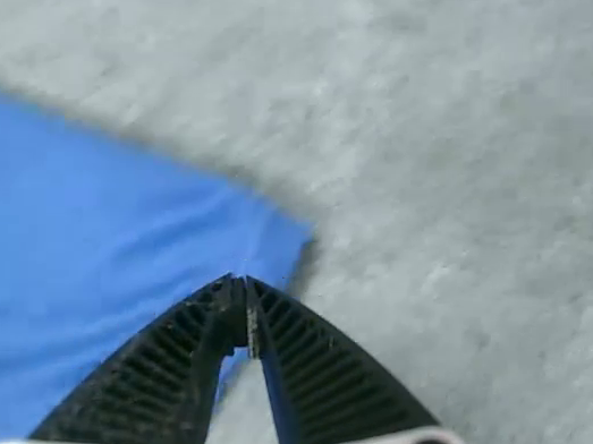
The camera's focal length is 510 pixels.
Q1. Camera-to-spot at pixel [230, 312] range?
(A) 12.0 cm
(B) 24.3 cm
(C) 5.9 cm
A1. (A) 12.0 cm

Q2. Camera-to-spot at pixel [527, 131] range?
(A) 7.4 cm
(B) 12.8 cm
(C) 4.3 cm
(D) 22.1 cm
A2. (D) 22.1 cm

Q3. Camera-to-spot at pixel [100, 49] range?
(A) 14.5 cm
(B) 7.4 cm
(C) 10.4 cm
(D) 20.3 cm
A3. (D) 20.3 cm

